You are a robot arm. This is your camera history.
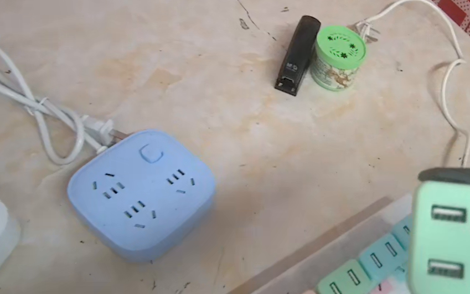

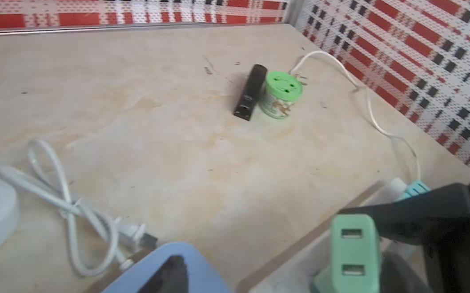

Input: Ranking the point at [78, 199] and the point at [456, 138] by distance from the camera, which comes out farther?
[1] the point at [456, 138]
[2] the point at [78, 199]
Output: 1
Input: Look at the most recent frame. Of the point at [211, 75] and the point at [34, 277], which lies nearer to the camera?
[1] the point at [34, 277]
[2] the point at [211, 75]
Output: 1
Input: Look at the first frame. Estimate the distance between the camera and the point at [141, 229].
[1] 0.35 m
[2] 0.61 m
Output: 1
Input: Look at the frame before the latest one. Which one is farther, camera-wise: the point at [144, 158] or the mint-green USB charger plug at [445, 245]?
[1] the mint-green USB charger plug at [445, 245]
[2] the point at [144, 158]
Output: 2
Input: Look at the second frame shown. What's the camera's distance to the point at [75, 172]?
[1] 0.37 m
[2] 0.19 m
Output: 1
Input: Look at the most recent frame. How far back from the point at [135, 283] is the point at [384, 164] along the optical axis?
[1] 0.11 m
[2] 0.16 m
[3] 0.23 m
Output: 3
